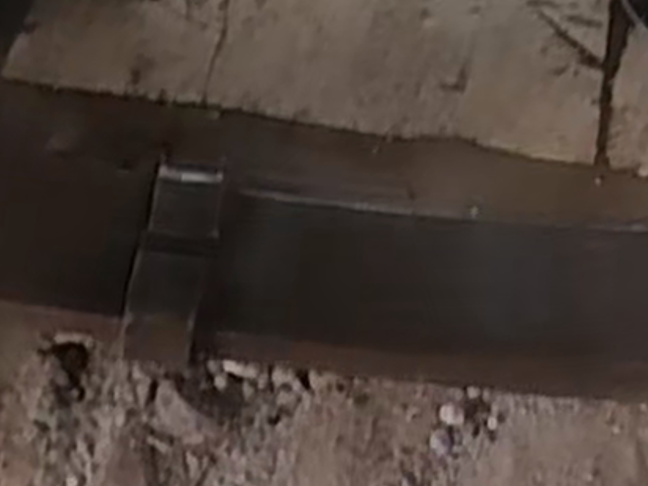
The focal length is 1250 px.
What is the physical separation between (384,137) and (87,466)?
276 millimetres

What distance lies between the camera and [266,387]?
2.412 feet

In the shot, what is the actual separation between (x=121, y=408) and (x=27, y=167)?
0.193 meters

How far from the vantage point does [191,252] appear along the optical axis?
19.00 inches

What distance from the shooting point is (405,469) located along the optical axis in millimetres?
701

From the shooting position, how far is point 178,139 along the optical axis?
0.819 meters

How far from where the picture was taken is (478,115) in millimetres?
821

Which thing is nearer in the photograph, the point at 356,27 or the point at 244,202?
the point at 244,202

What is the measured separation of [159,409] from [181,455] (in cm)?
2.9

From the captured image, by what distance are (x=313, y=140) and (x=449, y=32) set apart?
0.421 ft

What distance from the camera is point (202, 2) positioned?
0.881m

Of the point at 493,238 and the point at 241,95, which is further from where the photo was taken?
the point at 241,95

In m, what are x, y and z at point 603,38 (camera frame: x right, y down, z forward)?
(0.193, -0.142, 0.848)

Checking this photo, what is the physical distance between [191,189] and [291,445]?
0.259 meters

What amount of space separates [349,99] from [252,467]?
0.844 feet

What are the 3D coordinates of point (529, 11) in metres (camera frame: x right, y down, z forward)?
(0.144, -0.163, 0.865)

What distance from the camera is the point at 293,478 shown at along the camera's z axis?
70.4 centimetres

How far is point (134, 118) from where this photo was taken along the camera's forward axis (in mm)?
825

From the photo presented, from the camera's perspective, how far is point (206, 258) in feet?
1.582

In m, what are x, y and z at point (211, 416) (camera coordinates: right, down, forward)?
(-0.063, 0.098, 0.725)

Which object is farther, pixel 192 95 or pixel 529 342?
pixel 192 95
